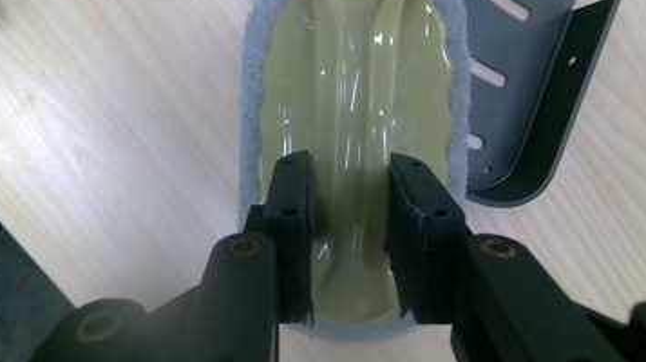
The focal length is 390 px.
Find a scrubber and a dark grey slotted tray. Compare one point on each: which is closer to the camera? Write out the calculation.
Scrubber: at (357, 76), depth ≈ 9.4 cm
Dark grey slotted tray: at (540, 49), depth ≈ 23.7 cm
Compare the depths: 9.4 < 23.7
Closer to the camera: scrubber
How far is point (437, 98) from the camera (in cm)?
11.5
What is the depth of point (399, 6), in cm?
9.5
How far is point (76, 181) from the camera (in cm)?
24.8
